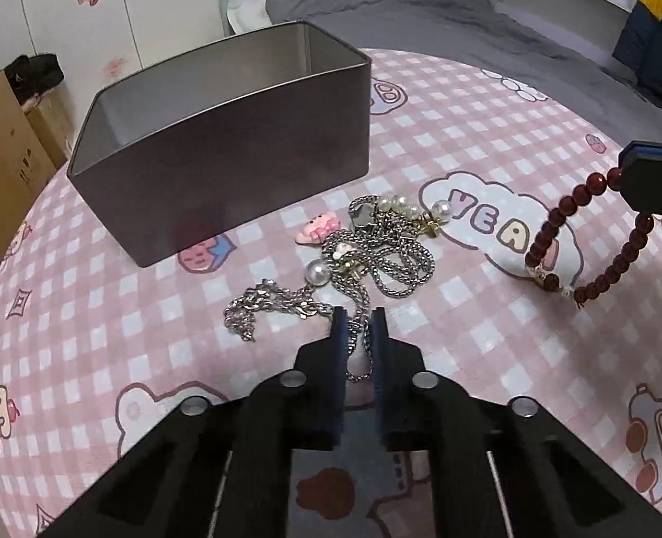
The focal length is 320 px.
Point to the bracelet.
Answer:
(556,238)

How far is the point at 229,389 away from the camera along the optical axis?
118 millimetres

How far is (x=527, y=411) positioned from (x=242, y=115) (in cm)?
13.5

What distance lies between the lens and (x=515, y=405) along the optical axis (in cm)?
6.4

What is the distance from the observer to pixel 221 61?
0.536 ft

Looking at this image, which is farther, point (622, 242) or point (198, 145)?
point (622, 242)

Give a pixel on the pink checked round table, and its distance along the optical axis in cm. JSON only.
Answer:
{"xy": [96, 333], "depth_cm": 13.1}

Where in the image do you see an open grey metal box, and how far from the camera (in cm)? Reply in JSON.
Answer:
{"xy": [221, 145], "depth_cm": 11.9}

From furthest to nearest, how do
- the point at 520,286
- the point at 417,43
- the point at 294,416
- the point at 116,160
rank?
the point at 417,43 → the point at 520,286 → the point at 116,160 → the point at 294,416

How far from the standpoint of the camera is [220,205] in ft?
0.47

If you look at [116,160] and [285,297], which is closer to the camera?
[116,160]

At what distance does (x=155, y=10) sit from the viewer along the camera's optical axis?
78.1 centimetres

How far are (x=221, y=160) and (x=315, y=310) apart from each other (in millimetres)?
74

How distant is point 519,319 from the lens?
12.3 centimetres

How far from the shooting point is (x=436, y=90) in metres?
0.22

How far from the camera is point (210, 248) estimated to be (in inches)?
6.07

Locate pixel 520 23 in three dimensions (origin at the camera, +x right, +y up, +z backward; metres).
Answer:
(0.896, 1.167, -1.016)

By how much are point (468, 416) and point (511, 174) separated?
0.524 feet

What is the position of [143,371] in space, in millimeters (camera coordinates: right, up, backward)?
(-84, -47, -122)
